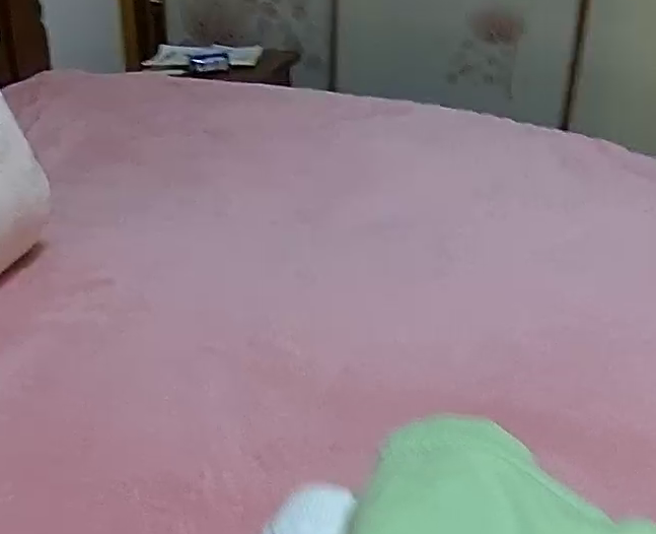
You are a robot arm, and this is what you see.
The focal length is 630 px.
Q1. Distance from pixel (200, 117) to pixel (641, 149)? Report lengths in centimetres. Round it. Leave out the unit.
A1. 130

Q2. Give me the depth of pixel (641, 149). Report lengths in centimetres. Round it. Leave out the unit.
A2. 170

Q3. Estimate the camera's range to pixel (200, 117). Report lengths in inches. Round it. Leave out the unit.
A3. 44

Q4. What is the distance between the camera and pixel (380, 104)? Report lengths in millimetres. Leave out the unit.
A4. 1220

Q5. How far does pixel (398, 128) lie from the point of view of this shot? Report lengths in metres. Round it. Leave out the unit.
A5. 1.10

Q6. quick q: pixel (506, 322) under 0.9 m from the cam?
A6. yes

